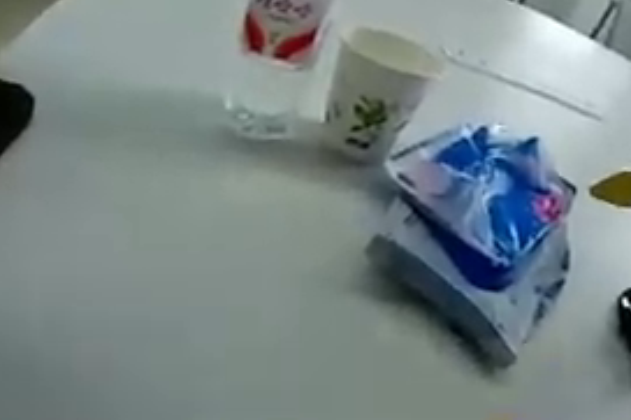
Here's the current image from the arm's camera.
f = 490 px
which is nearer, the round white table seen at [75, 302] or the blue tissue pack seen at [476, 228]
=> The round white table, by the look of it.
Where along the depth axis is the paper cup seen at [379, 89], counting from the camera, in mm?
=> Roughly 301 mm.
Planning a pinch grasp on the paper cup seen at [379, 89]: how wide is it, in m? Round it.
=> Around 0.06 m across.
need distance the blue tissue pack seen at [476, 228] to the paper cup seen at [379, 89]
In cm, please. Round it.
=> Somewhere around 11 cm.
